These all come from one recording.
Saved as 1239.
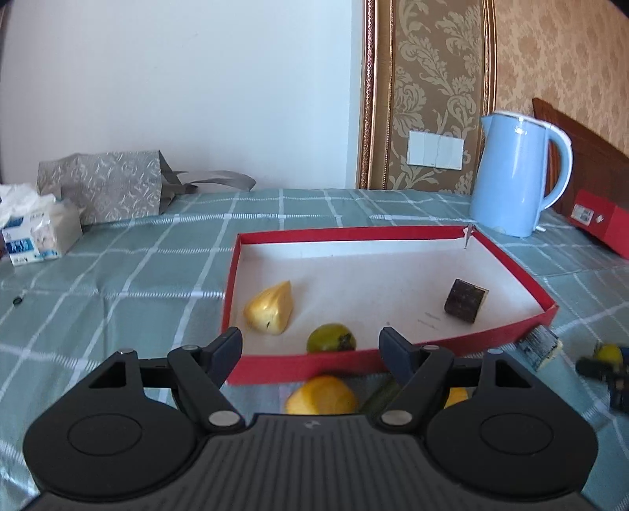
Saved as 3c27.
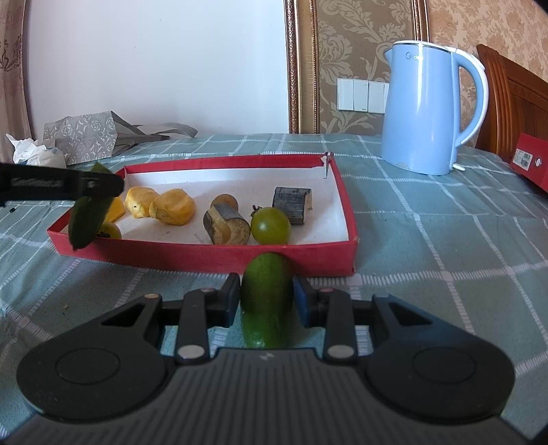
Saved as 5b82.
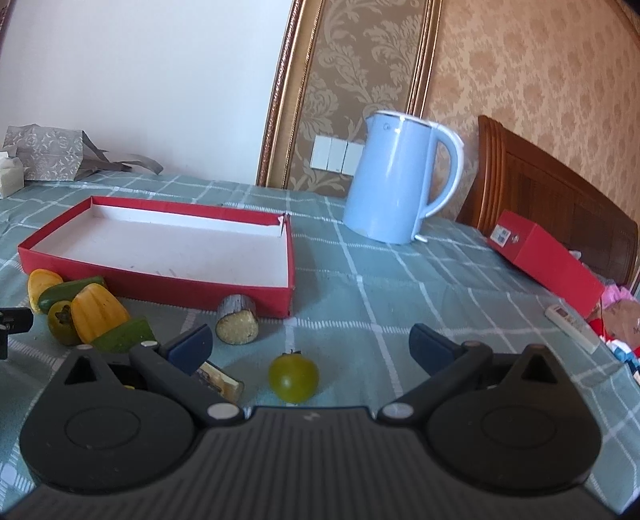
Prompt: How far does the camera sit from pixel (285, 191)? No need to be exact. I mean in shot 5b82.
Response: 719 millimeters

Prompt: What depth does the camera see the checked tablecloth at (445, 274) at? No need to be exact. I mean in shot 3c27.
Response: 180 millimeters

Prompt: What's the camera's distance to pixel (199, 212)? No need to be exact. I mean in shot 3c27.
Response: 288 millimeters

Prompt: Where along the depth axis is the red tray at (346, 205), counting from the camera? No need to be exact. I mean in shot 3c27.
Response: 226 millimeters

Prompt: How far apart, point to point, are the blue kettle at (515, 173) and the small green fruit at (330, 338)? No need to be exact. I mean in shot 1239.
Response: 492 millimeters

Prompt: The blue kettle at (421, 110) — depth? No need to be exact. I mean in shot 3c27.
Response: 346 millimeters

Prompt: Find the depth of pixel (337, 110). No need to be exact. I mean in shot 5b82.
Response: 726 millimeters

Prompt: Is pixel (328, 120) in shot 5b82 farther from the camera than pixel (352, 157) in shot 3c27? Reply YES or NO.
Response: YES

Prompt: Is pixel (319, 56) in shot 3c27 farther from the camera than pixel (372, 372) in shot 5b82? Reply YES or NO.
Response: YES

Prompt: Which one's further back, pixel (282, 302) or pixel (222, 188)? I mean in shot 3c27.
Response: Pixel (222, 188)

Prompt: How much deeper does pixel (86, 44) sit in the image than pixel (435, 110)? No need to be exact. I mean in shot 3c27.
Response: 314 millimeters

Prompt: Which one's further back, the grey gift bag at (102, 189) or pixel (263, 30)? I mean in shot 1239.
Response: Pixel (263, 30)

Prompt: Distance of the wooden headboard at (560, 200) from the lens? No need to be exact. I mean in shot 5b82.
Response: 869 millimeters

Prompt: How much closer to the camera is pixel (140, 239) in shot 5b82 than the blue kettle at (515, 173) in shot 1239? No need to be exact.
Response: 87 millimeters

